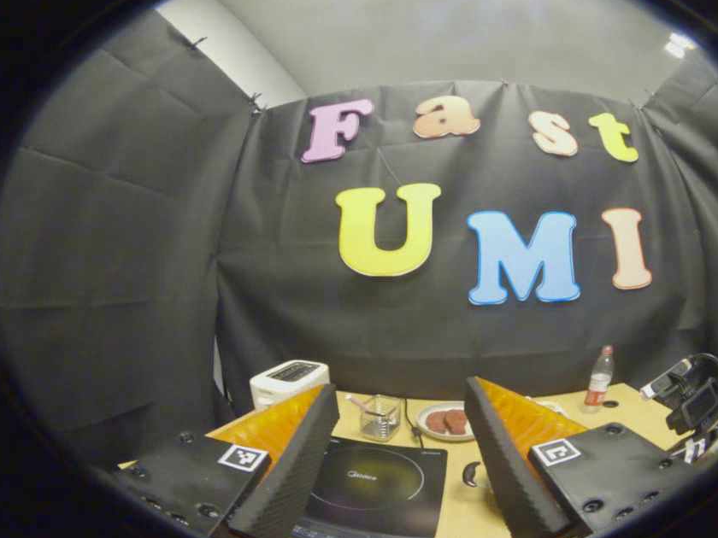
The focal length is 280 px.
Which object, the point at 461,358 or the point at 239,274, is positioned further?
the point at 239,274

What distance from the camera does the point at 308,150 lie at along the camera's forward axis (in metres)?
1.039

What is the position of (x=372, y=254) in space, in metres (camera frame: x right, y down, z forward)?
(0.042, -0.054, 0.870)

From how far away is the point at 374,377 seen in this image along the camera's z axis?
80.5 centimetres

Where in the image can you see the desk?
[465,535]

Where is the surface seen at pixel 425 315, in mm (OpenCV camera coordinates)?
(196, 159, 788)

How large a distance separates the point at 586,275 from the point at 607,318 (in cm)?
18.6

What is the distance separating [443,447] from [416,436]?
69 millimetres

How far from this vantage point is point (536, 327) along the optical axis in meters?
0.674

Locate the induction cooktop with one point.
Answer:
[371,497]

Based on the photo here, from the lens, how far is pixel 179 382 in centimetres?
73.5

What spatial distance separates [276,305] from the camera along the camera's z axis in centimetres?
94.8

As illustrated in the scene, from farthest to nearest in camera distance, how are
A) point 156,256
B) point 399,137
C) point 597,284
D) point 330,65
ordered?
1. point 330,65
2. point 399,137
3. point 156,256
4. point 597,284

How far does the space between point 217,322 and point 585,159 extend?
1.620 m

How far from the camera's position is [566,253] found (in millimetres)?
681

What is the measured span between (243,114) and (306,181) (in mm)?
673

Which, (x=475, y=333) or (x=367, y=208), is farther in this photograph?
(x=367, y=208)

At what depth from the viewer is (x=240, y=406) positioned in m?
0.965

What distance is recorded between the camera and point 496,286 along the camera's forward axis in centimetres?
73.7
